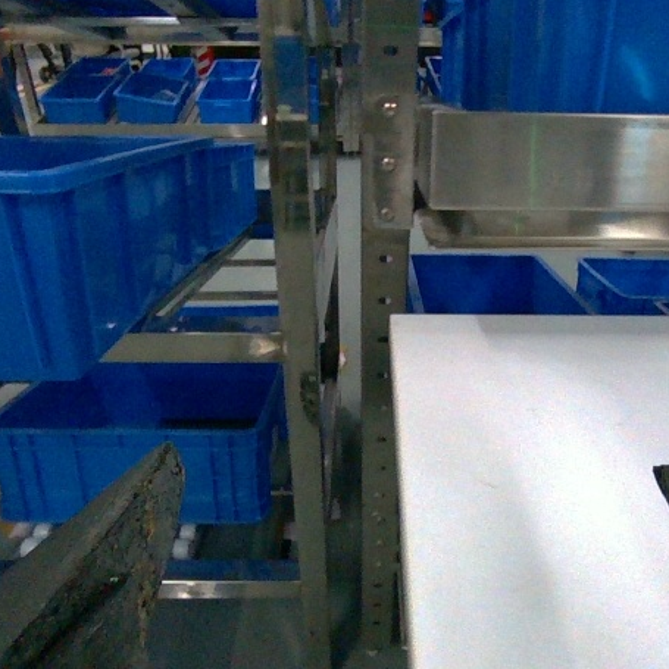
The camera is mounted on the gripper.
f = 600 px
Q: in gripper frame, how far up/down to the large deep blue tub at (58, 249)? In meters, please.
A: Down 0.107 meters.
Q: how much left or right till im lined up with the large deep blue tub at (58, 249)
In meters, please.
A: Left 0.257 meters.
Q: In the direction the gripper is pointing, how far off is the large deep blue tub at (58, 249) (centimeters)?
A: 35.2 centimeters.
